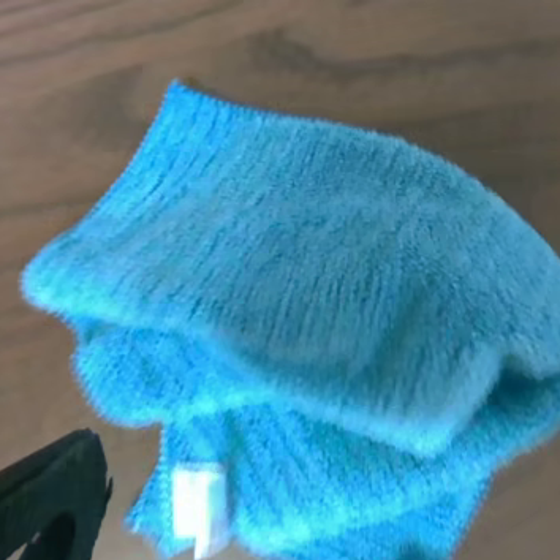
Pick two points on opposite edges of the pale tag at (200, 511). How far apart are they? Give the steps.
True span ≈ 1.8 cm
Endpoints: (173, 511), (227, 511)
Span in the image = 227 - 173 = 54 px
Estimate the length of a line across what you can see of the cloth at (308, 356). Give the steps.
True span ≈ 17.5 cm
Endpoints: (114, 184), (477, 506)
Span in the image = sqrt((477 - 114)^2 + (506 - 184)^2) = 485 px
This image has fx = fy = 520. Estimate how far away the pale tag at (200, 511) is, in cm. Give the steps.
Depth = focal length * true span / span in the image = 520 * 1.8 / 54 = 17.3 cm
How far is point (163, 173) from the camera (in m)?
0.195
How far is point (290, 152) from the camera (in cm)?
19.0
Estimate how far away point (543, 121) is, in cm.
20.3
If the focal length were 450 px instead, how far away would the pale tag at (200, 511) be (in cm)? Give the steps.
Depth = focal length * true span / span in the image = 450 * 1.8 / 54 = 15.0 cm
